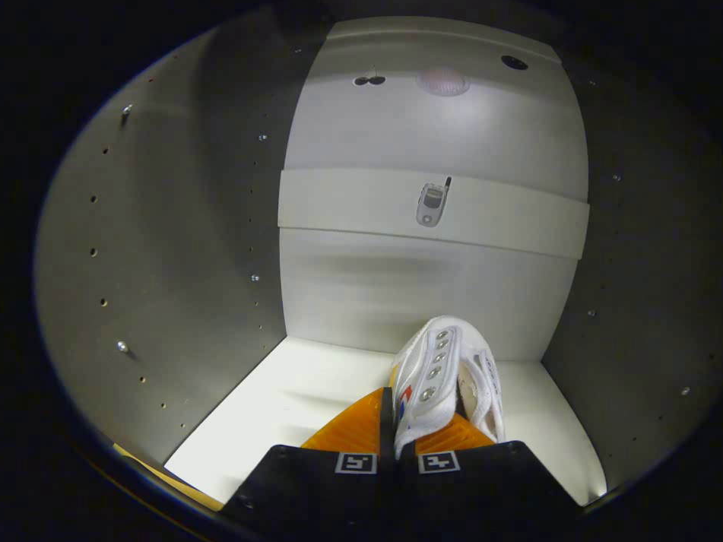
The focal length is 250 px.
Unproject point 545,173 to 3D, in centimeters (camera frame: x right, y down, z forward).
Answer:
(18.2, -11.9, 18.5)

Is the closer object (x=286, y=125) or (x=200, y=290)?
(x=200, y=290)

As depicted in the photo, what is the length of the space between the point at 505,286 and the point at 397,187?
0.524ft

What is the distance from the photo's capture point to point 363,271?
0.852ft

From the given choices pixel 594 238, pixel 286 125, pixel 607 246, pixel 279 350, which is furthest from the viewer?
pixel 279 350

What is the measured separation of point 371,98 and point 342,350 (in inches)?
13.19

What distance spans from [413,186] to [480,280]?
0.13m

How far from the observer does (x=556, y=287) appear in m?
0.21

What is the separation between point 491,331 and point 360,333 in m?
0.15

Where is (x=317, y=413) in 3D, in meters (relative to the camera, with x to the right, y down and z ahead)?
(-0.043, 0.137, 0.178)

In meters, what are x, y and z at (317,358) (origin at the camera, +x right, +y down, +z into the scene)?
(-0.053, 0.113, 0.265)

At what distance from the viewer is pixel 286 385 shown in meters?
0.21

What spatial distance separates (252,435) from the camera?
140mm

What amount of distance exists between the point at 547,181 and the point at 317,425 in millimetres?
338

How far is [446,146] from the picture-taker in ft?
0.68

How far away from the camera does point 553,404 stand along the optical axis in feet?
0.51

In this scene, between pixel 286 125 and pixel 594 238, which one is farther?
pixel 286 125

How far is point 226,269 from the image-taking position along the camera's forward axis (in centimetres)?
20.2

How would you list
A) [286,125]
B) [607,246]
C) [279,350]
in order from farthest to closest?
[279,350] → [286,125] → [607,246]

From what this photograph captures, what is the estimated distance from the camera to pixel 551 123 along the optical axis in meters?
0.16

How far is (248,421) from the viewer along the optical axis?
6.15 inches

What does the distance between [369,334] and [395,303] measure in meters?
0.06

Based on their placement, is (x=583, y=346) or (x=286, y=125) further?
(x=286, y=125)
